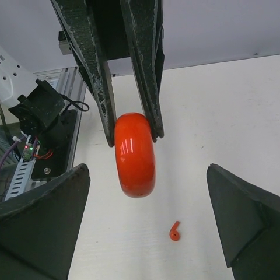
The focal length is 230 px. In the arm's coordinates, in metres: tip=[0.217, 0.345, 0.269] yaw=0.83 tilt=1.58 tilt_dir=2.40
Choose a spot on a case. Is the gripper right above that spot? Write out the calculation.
Case: pixel (135, 154)
Going straight down, the gripper lands at: (148, 168)
Error right in the image ≈ -0.002 m
Error up in the image ≈ -0.015 m (measured parallel to the ground, though from here the point appears above the landing spot)
Image right, in the arm's axes = (cos(yaw), sin(yaw)) = (cos(0.83), sin(0.83)) = (0.675, 0.738)
Image up, in the arm's axes = (-sin(yaw), cos(yaw)) = (-0.738, 0.675)
Move = error right × image right + error up × image up = -0.002 × (0.675, 0.738) + (-0.015) × (-0.738, 0.675) = (0.010, -0.012) m
Goal = tip + move = (0.217, 0.345) + (0.010, -0.012) = (0.227, 0.333) m
Length of the move = √(0.010² + (-0.012)²) = 0.016 m
Lined up (within 0.02 m)? 0.016 < 0.02, so yes
